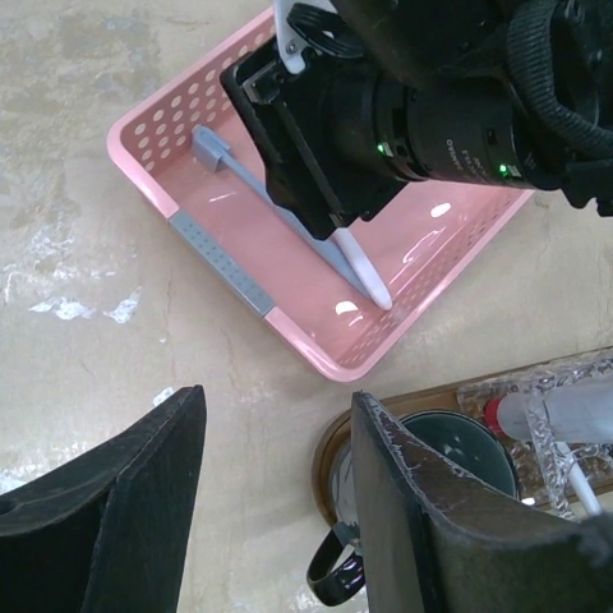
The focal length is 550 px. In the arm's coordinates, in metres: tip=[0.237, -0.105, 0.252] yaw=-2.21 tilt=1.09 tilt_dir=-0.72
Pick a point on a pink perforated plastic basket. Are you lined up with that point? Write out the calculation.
Pink perforated plastic basket: pixel (427, 235)
Spot straight below the gripper: (235, 429)
Offset right in the image: about 0.145 m
Offset up in the image: about 0.152 m
Image right, in the arm's axes = (cos(yaw), sin(yaw)) = (cos(-2.21), sin(-2.21)) = (-0.597, -0.803)
Image up, in the arm's axes = (-sin(yaw), cos(yaw)) = (0.803, -0.597)
Move = offset right * image right + offset up * image up = 0.145 * (-0.597, -0.803) + 0.152 * (0.803, -0.597) = (0.035, -0.207) m
New position = tip + move = (0.237, -0.105) + (0.035, -0.207) = (0.272, -0.312) m
Length of the move = sqrt(0.035^2 + (-0.207)^2) = 0.210 m
Lined up (within 0.02 m)? 0.210 >= 0.02, so no
